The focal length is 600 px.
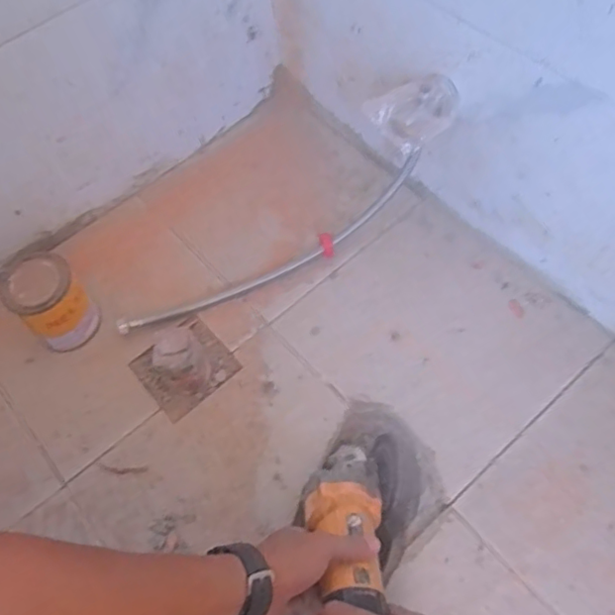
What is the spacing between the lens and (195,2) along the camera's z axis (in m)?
0.731

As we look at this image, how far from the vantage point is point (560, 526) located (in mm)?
615

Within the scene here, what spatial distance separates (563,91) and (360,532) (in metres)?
0.452

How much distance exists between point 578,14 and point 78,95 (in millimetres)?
535

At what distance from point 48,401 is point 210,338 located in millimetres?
213

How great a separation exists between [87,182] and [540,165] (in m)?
0.567

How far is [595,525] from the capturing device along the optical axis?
61.4 centimetres

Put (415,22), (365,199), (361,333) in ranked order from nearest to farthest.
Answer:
(415,22), (361,333), (365,199)

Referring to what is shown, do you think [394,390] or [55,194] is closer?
[394,390]

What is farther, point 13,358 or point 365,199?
point 365,199

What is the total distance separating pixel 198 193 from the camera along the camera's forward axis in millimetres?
849

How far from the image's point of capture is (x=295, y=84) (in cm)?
90.1

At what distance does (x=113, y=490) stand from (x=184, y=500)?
0.092 m

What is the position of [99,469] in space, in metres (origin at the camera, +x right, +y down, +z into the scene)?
(-0.239, 0.187, 0.677)

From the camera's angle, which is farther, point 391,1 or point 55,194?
point 55,194

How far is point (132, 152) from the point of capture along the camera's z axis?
32.38 inches

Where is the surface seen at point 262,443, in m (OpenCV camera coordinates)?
(-0.051, 0.155, 0.676)

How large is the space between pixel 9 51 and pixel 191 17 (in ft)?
0.741

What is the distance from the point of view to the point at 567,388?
2.256 feet

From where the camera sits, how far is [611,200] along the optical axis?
59.7 cm

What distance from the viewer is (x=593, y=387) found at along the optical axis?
689mm

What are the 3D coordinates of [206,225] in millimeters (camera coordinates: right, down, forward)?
(-140, -113, 825)

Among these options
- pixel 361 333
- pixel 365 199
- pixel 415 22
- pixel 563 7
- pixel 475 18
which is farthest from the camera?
pixel 365 199
